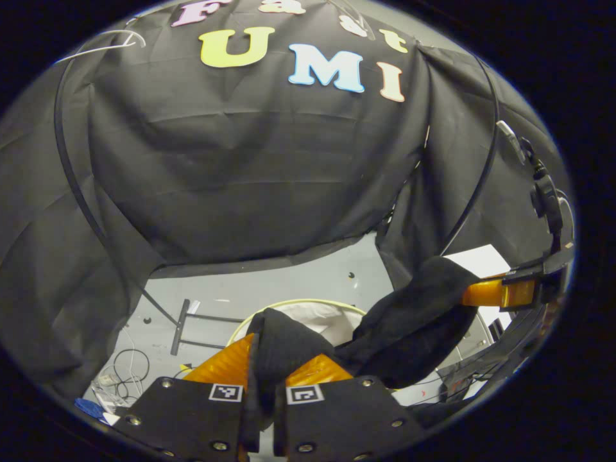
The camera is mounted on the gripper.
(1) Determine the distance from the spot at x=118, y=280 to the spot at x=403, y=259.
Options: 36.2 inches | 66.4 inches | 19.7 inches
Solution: 66.4 inches
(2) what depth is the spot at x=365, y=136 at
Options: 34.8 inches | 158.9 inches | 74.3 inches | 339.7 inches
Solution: 34.8 inches
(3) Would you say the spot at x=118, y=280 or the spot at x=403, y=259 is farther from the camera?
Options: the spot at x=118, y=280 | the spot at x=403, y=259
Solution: the spot at x=403, y=259
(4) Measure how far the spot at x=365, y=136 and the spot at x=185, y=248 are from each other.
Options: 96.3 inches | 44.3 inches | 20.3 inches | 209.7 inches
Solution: 44.3 inches
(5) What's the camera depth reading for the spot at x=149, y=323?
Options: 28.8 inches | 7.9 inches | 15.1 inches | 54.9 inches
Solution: 28.8 inches
